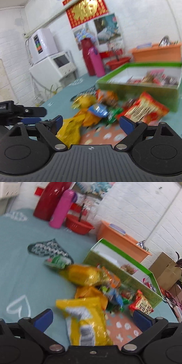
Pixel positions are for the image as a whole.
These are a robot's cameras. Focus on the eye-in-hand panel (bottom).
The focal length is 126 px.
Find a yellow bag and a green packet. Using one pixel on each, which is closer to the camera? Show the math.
Yellow bag: at (86, 322), depth ≈ 17.7 cm
Green packet: at (56, 262), depth ≈ 27.9 cm
Depths: 17.7 < 27.9
Answer: yellow bag
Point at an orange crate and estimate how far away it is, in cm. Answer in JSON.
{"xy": [120, 239], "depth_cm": 56.2}
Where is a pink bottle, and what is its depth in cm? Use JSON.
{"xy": [63, 209], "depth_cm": 47.6}
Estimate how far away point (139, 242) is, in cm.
59.4
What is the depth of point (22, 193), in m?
0.53
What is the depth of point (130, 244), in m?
0.57
